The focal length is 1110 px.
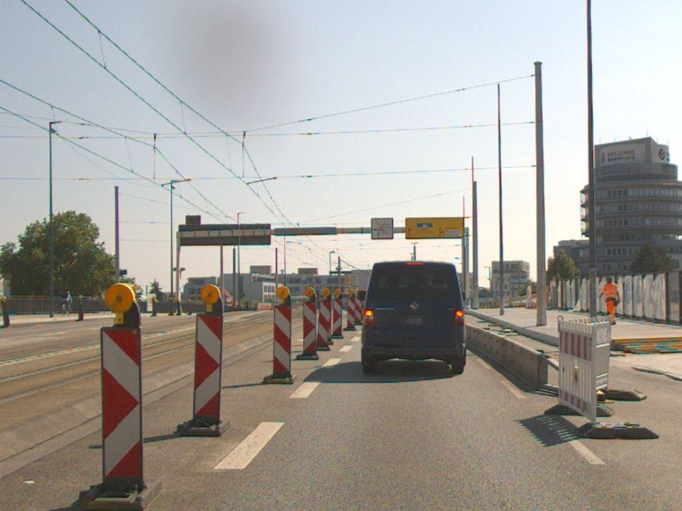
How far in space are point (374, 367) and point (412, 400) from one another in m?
4.29

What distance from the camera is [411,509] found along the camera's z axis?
25.0 ft

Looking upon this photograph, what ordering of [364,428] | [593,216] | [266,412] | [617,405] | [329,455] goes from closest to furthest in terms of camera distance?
1. [329,455]
2. [364,428]
3. [266,412]
4. [617,405]
5. [593,216]

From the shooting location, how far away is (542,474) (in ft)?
29.6

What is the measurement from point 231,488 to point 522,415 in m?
5.83

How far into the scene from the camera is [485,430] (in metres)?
11.8

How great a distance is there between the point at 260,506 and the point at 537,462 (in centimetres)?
291

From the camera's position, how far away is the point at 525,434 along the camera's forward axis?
38.0ft

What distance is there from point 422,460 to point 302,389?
22.8 ft

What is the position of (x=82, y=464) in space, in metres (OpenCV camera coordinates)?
(-2.20, 1.70, 9.63)

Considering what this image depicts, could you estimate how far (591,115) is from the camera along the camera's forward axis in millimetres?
31240

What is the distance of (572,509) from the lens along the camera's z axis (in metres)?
7.55

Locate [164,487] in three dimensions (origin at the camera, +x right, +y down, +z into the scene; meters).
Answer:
(-1.31, 1.64, 8.34)

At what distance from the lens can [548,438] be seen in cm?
1121

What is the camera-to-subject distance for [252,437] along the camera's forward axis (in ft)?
37.6

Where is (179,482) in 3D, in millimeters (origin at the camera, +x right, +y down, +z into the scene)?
(-1257, 1689, 8761)

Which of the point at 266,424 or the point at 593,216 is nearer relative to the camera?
the point at 266,424

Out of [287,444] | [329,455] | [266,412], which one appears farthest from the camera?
[266,412]

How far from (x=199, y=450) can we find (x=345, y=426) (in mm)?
2199

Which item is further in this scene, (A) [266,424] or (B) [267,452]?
(A) [266,424]

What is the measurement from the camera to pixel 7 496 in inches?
323

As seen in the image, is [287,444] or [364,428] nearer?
[287,444]

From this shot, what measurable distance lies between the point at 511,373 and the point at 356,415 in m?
7.20
